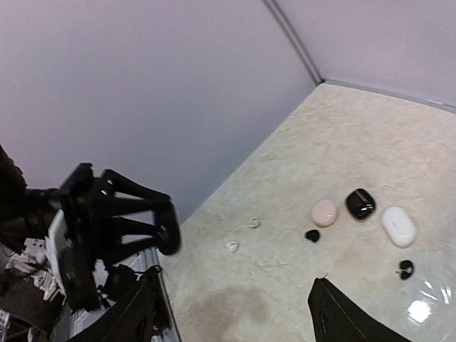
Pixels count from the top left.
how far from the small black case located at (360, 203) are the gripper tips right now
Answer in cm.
33.2 cm
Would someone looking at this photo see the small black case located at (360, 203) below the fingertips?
no
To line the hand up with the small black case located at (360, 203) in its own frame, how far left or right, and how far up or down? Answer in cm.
right: 21.1 cm, then down: 10.8 cm
